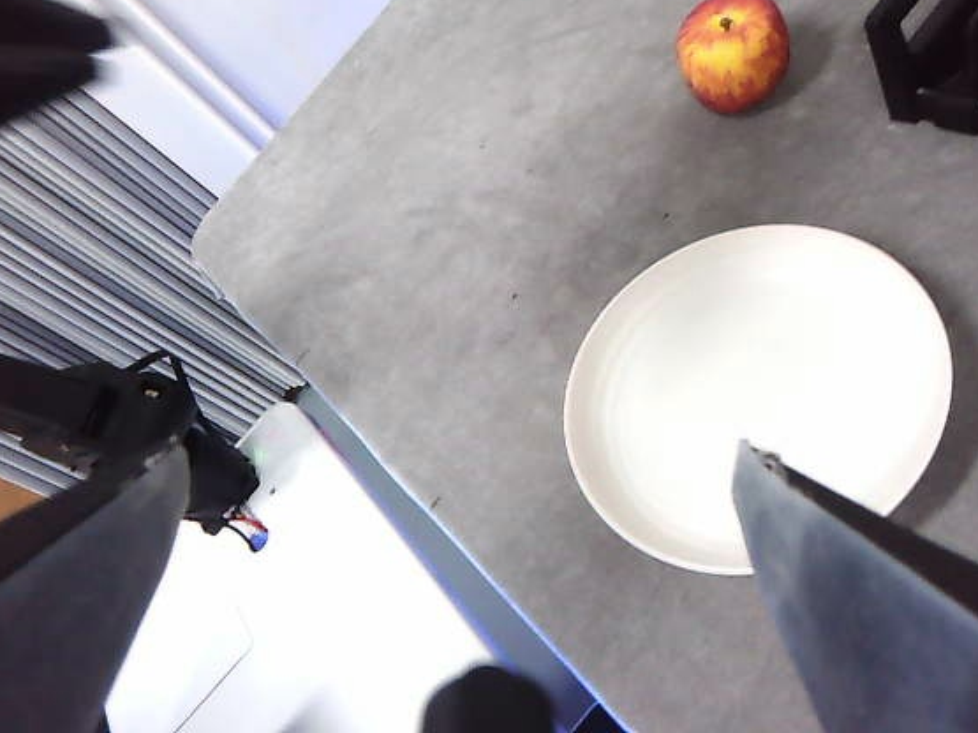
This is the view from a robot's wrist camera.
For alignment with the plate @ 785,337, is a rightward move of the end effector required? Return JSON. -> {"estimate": true}
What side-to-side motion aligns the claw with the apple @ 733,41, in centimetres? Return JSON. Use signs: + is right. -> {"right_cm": 16.1}
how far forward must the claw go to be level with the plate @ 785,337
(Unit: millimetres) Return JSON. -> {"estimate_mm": 290}
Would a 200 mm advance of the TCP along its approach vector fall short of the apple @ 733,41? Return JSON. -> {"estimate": true}
